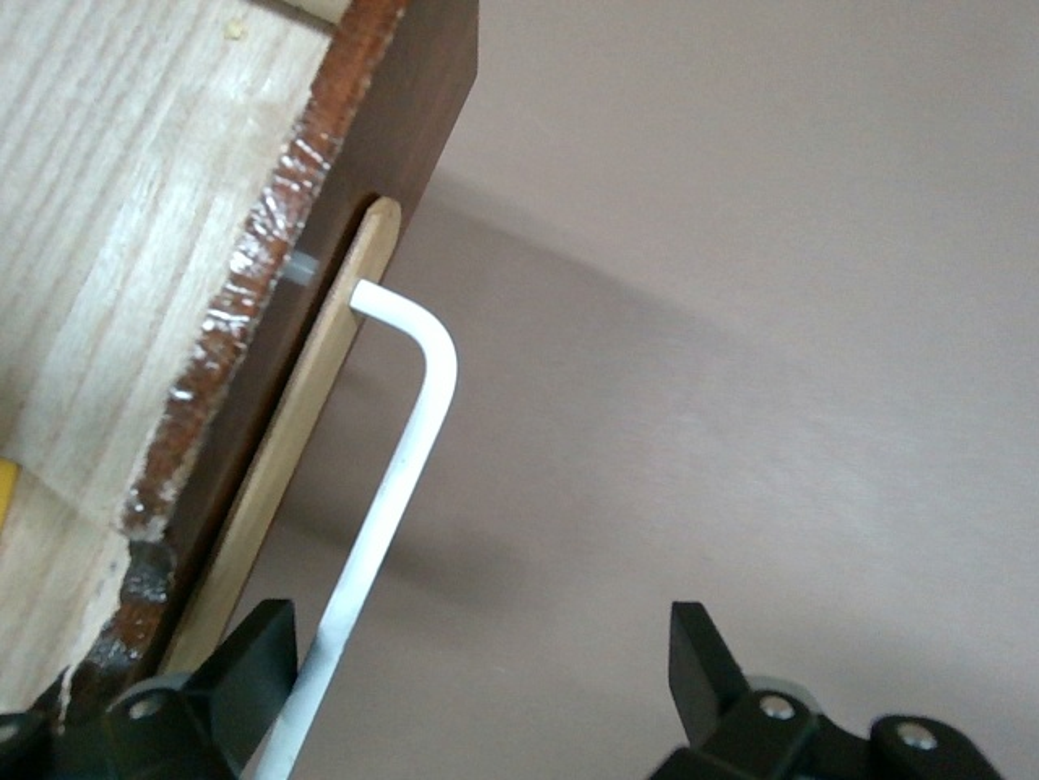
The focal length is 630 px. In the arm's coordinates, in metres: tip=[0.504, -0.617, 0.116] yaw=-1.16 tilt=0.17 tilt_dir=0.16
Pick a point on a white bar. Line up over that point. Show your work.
White bar: at (374, 301)
Where the gripper would land: (491, 554)
Offset right in the picture ≈ -0.022 m
Offset up in the picture ≈ 0.080 m
Picture right, in the arm's axes = (cos(yaw), sin(yaw)) = (cos(-1.16), sin(-1.16)) = (0.399, -0.917)
Picture up, in the arm's axes = (-sin(yaw), cos(yaw)) = (0.917, 0.399)
Move = offset right · picture right + offset up · picture up = -0.022 · (0.399, -0.917) + 0.080 · (0.917, 0.399) = (0.065, 0.052) m
New position = tip + move = (0.504, -0.617) + (0.065, 0.052) = (0.569, -0.565) m
Distance to move = √(0.065² + 0.052²) = 0.083 m
Lined up before the move (within 0.02 m)? 0.083 ≥ 0.02, so no
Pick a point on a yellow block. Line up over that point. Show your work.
Yellow block: at (8, 470)
Where the gripper would land: (491, 554)
Offset right in the picture ≈ -0.126 m
Offset up in the picture ≈ 0.045 m
Picture right, in the arm's axes = (cos(yaw), sin(yaw)) = (cos(-1.16), sin(-1.16)) = (0.399, -0.917)
Picture up, in the arm's axes = (-sin(yaw), cos(yaw)) = (0.917, 0.399)
Move = offset right · picture right + offset up · picture up = -0.126 · (0.399, -0.917) + 0.045 · (0.917, 0.399) = (-0.009, 0.133) m
New position = tip + move = (0.504, -0.617) + (-0.009, 0.133) = (0.495, -0.484) m
Distance to move = √((-0.009)² + 0.133²) = 0.133 m
Lined up before the move (within 0.02 m)? 0.133 ≥ 0.02, so no
